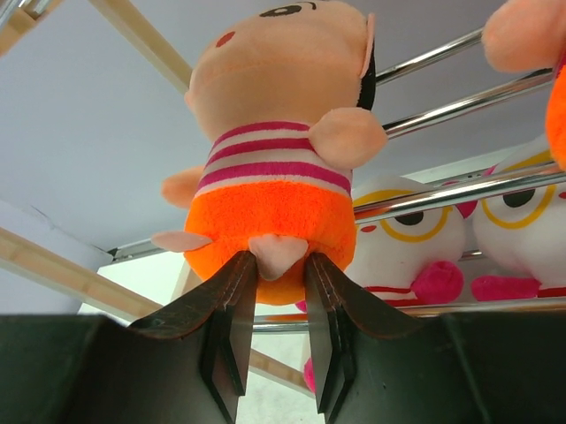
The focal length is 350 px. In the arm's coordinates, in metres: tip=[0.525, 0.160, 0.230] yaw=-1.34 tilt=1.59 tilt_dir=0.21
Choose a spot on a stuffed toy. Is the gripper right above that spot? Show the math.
Stuffed toy: pixel (279, 96)
Going straight down, the gripper lands at: (274, 254)
Offset right in the picture ≈ 0.025 m
Offset up in the picture ≈ 0.062 m
Picture right, in the arm's axes = (cos(yaw), sin(yaw)) = (cos(-1.34), sin(-1.34)) = (0.229, -0.973)
Picture up, in the arm's axes = (-sin(yaw), cos(yaw)) = (0.973, 0.229)
Move = offset right × picture right + offset up × picture up = 0.025 × (0.229, -0.973) + 0.062 × (0.973, 0.229) = (0.066, -0.010) m
New position = tip + move = (0.525, 0.160) + (0.066, -0.010) = (0.591, 0.150) m
Distance to move = √(0.066² + (-0.010)²) = 0.067 m
Lined up (within 0.02 m)? 0.067 ≥ 0.02, so no
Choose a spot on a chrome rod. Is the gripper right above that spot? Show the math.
Chrome rod: pixel (462, 43)
Going straight down, the gripper lands at: (274, 254)
Offset right in the picture ≈ 0.114 m
Offset up in the picture ≈ 0.130 m
Picture right, in the arm's axes = (cos(yaw), sin(yaw)) = (cos(-1.34), sin(-1.34)) = (0.229, -0.973)
Picture up, in the arm's axes = (-sin(yaw), cos(yaw)) = (0.973, 0.229)
Move = offset right × picture right + offset up × picture up = 0.114 × (0.229, -0.973) + 0.130 × (0.973, 0.229) = (0.153, -0.081) m
New position = tip + move = (0.525, 0.160) + (0.153, -0.081) = (0.678, 0.079) m
Distance to move = √(0.153² + (-0.081)²) = 0.173 m
Lined up (within 0.02 m)? 0.173 ≥ 0.02, so no
